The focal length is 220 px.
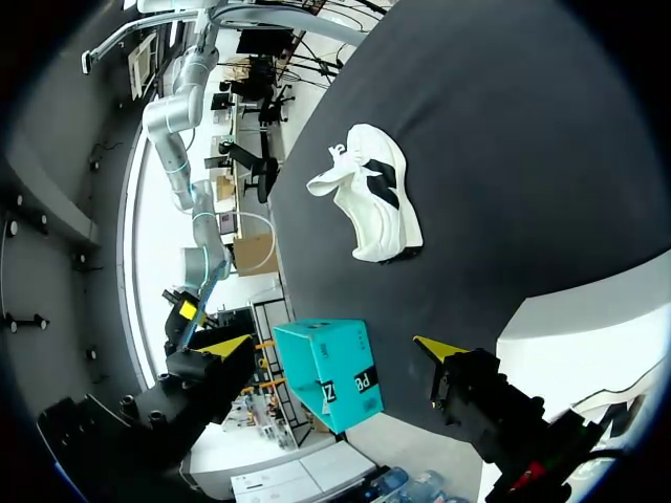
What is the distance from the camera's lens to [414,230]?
36.7 cm

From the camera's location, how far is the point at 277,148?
3.350m

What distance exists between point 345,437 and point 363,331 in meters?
3.230

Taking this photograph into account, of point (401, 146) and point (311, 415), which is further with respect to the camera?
point (311, 415)

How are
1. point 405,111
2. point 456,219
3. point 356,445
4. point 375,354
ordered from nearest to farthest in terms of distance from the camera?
1. point 456,219
2. point 405,111
3. point 375,354
4. point 356,445

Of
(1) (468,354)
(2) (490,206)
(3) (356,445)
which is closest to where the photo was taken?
(1) (468,354)

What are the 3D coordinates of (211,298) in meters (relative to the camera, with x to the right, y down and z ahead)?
(-1.776, 0.599, 2.845)

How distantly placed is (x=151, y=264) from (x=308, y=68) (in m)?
3.220

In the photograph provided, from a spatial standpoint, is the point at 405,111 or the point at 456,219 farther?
the point at 405,111

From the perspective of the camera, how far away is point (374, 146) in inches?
14.63

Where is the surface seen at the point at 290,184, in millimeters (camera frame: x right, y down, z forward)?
(-177, -303, 885)

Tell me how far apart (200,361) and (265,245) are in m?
2.595

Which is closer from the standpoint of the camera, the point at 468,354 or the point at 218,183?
the point at 468,354

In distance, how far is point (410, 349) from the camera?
420 millimetres

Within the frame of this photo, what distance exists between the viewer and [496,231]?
0.249 m

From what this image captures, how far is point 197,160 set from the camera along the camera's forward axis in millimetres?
3115

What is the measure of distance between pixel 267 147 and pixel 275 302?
2.881 metres

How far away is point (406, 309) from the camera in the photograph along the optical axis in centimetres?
42.4

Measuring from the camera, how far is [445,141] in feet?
0.960

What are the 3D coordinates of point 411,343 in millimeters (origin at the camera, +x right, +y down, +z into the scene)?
(163, 180, 418)

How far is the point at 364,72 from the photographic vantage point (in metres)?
0.405

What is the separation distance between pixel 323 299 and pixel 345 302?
142mm

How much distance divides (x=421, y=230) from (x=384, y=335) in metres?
0.268
